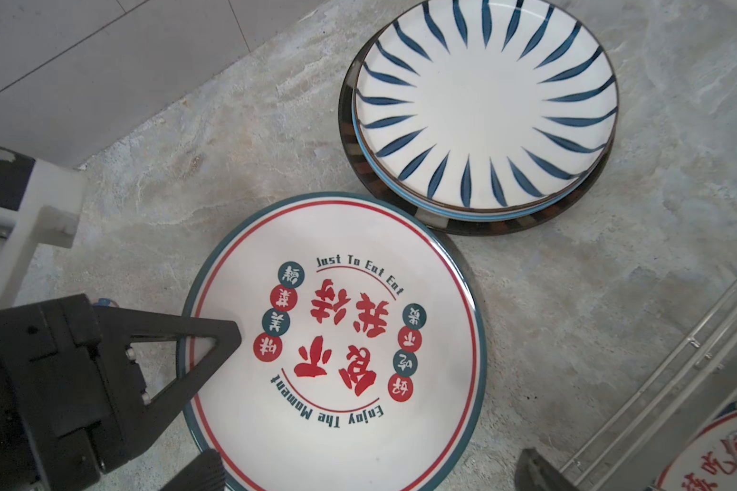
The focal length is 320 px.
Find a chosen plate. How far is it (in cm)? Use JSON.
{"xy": [486, 102], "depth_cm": 26.4}
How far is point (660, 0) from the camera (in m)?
0.31
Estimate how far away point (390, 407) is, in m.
0.23
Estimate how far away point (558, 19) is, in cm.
26.7
